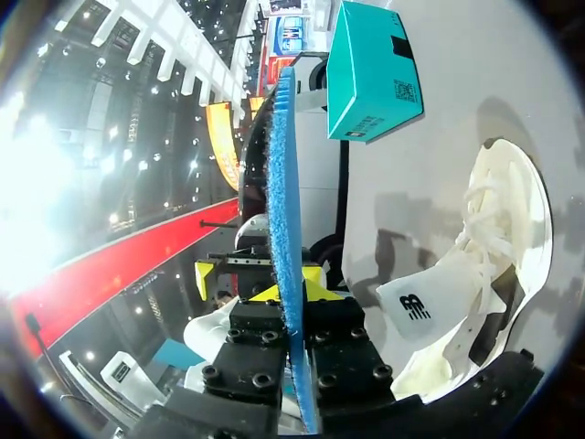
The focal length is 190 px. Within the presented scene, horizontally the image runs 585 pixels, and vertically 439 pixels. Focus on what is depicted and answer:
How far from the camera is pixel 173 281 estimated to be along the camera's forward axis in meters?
4.682

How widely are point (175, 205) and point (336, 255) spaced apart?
15.627ft

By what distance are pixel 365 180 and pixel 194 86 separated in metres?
6.614

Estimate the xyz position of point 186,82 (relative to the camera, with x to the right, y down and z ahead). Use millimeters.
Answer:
(-3412, -3936, 4300)

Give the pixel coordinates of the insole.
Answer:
(284, 220)

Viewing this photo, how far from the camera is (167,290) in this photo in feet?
14.480

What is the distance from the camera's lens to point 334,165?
2584mm

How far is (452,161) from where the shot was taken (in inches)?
8.51

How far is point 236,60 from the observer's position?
209.50 inches

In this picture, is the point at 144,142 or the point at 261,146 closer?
the point at 261,146

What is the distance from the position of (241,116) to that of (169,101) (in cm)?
247.9

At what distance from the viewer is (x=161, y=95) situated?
3.656 metres

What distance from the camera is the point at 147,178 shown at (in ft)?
12.741

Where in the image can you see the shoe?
[489,275]

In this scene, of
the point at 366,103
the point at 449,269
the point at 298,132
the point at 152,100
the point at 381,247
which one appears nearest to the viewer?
the point at 449,269

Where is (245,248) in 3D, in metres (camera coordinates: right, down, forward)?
(-0.073, 0.054, 0.268)

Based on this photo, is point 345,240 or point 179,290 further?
point 179,290

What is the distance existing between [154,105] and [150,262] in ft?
13.550

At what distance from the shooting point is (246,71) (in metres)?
5.456
